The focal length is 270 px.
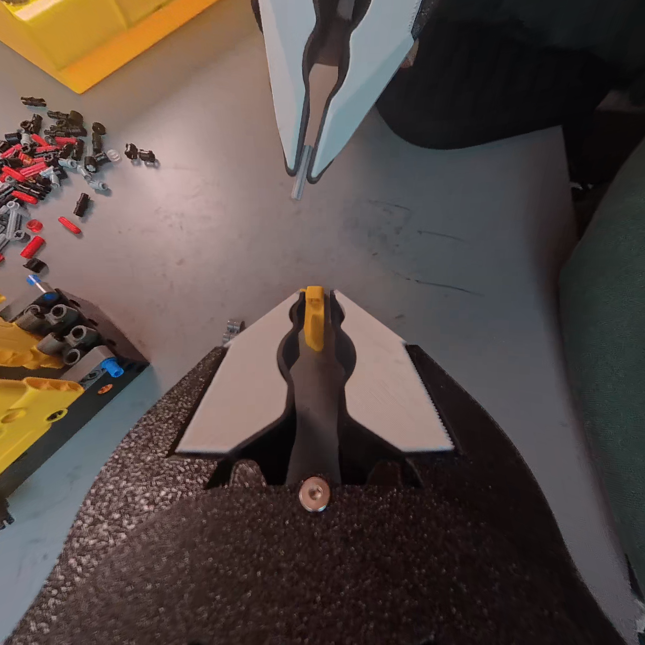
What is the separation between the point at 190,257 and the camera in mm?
177

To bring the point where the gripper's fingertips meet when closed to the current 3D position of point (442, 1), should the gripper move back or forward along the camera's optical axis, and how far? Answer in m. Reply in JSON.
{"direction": "forward", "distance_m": 0.044}

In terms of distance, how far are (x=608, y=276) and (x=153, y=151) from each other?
0.981 feet

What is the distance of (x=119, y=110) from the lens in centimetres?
21.4

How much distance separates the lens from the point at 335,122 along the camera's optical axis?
0.371 ft

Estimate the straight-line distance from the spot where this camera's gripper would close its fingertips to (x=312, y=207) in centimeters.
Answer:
7.5

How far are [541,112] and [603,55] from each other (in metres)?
0.075

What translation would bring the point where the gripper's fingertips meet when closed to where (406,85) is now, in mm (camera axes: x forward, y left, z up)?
(45, -62, 159)

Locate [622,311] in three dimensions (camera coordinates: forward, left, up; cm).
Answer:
(13.2, -14.7, 0.5)

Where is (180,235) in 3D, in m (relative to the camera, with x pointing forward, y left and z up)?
(0.182, 0.095, 0.058)

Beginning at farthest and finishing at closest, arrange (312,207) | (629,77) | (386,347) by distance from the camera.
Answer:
(629,77) → (312,207) → (386,347)

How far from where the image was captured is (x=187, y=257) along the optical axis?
0.177m

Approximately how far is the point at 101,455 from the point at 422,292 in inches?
7.96

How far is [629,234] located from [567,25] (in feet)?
0.592

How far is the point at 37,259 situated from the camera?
16.9 cm

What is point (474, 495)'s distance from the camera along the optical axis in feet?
0.183

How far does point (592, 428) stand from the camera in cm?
13.6

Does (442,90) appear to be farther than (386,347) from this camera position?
Yes

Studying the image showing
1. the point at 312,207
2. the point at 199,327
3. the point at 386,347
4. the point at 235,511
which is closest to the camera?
the point at 235,511

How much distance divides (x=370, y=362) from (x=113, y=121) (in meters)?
0.274

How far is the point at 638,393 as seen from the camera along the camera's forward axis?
0.124 metres

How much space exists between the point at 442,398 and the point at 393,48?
5.23 inches

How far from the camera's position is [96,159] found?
19.2 centimetres

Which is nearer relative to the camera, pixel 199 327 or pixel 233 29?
pixel 199 327

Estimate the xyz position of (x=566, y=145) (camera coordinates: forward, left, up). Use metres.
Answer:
(0.210, -0.189, 0.137)

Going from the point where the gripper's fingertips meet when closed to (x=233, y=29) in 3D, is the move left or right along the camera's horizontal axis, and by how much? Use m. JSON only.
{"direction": "left", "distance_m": 0.080}

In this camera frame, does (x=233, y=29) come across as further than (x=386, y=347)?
Yes
